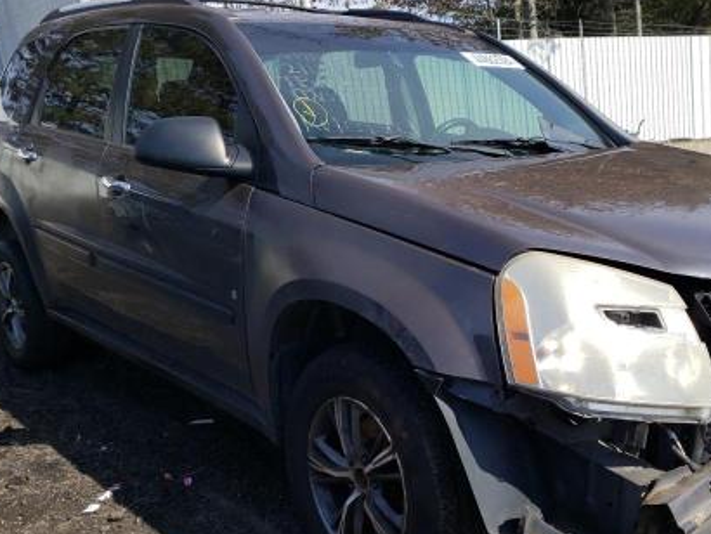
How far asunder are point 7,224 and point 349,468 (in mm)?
3187

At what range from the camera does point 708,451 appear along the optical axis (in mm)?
2459

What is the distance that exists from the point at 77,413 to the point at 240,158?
7.28 feet

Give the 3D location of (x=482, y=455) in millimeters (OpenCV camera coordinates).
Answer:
(343, 506, 2413)

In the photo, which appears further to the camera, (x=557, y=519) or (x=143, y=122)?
(x=143, y=122)

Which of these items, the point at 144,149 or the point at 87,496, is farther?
the point at 87,496

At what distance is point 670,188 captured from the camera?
2980mm

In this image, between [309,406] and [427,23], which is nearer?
[309,406]

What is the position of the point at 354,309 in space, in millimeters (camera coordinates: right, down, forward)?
(-2, 127, 2704)

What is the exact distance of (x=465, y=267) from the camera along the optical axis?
8.05 feet

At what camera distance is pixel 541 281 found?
7.63 ft

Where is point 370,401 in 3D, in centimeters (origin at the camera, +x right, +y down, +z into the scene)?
(4, 40, 269)

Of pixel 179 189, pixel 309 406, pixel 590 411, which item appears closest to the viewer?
pixel 590 411

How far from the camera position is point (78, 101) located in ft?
14.6

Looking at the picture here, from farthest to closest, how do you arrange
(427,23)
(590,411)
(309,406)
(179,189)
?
(427,23) > (179,189) > (309,406) > (590,411)

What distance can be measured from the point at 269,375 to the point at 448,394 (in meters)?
0.91

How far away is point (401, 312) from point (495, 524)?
0.63 meters

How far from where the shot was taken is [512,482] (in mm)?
2417

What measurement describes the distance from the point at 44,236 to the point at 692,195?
321 cm

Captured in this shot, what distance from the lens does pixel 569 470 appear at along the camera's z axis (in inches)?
94.1

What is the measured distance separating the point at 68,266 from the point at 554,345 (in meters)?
2.90

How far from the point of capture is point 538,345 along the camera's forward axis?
7.43ft

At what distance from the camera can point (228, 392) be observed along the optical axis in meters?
3.46
